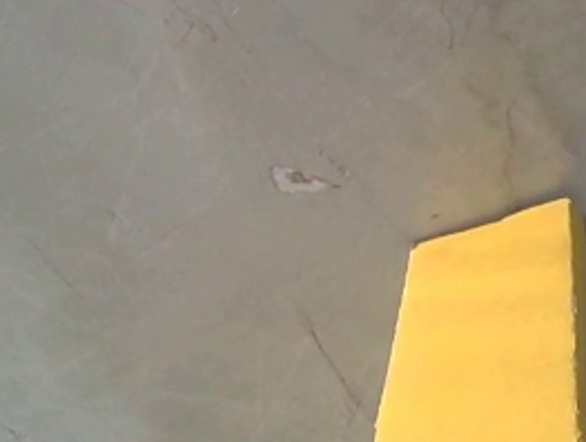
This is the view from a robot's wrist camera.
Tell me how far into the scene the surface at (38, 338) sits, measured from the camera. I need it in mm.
191
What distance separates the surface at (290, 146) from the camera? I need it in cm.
15
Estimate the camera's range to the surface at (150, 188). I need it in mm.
160
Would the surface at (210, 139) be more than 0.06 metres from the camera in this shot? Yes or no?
yes
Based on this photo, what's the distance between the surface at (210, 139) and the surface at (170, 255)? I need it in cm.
3
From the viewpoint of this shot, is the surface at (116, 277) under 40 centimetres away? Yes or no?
yes
